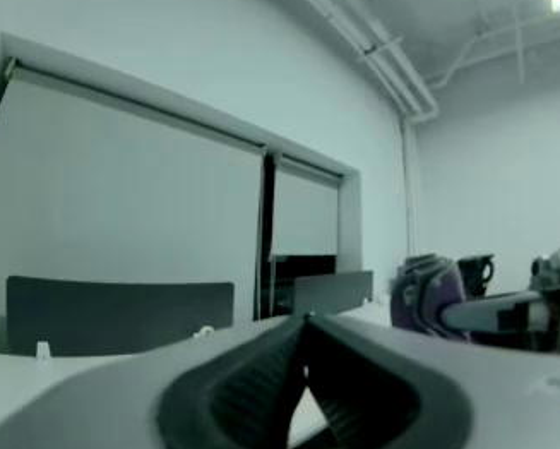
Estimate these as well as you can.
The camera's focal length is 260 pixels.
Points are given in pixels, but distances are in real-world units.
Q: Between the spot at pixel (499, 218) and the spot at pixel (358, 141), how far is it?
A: approx. 1.78 m
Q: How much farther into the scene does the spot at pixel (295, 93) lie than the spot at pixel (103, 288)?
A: approx. 0.73 m
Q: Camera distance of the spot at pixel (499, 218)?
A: approx. 2.20 m
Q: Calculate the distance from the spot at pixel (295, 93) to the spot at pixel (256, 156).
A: approx. 0.50 m
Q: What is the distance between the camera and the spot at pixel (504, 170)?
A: approx. 2.16 m
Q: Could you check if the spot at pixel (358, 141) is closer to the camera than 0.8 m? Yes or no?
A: no
